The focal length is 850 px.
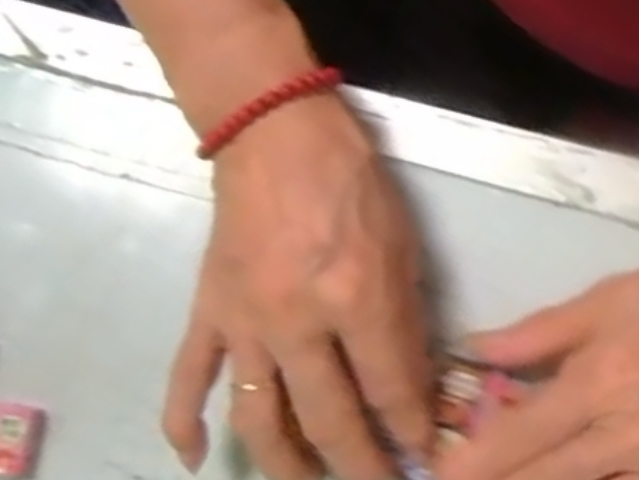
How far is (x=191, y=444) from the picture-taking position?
0.30 m

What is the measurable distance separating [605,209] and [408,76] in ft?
0.57

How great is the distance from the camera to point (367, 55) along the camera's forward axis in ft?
1.48

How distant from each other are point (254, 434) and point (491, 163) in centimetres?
13.6

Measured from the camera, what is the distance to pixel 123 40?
35.9 cm

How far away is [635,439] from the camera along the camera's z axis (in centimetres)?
27.0

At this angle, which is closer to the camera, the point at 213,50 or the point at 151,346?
the point at 213,50

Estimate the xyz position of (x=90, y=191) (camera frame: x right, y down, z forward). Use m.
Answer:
(-0.090, -0.020, 0.358)

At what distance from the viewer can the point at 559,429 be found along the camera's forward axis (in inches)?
11.03

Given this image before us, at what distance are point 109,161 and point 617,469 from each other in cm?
22.8

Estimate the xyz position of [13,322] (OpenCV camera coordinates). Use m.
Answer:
(-0.119, 0.033, 0.358)

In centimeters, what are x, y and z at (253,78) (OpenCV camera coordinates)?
(-2.1, -5.5, 29.5)

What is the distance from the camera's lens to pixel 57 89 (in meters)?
0.36

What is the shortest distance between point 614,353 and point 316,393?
99 millimetres

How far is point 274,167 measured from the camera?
0.29m

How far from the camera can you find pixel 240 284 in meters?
0.29

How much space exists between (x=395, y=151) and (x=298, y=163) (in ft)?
0.20

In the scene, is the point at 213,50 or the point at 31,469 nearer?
the point at 213,50

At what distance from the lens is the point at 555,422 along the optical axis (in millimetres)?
280

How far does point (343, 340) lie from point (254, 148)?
0.07 m

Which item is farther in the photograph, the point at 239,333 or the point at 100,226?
the point at 100,226
